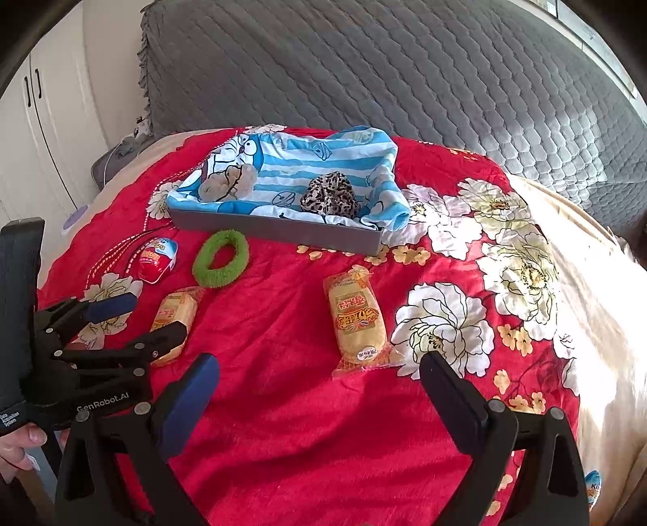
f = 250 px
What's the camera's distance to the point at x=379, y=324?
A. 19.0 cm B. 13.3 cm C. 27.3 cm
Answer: A
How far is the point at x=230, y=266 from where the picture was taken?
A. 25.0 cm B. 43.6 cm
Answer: A
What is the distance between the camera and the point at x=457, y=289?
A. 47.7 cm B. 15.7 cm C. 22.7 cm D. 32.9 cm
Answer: C
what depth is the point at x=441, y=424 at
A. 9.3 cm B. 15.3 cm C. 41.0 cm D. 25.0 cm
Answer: B
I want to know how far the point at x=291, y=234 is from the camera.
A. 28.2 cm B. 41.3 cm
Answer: A
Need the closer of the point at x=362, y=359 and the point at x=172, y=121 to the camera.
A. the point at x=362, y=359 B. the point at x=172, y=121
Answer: A
